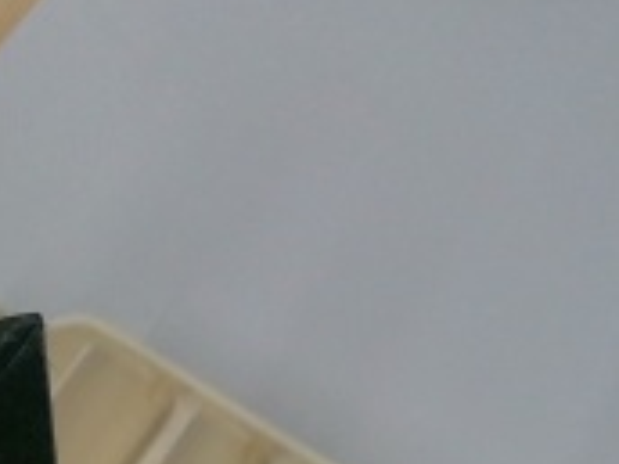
Prompt: So how far away from us is the surface at column 520, row 347 in this picture? Tell me briefly.
Response: Estimated at 30.0 centimetres.

Prompt: So how far away from us is the surface at column 577, row 170 in this picture? Tell me briefly.
Response: Estimated at 33.1 centimetres.

Prompt: So how far away from us is the surface at column 282, row 318 in this picture? Tell me briefly.
Response: Estimated at 33.0 centimetres.

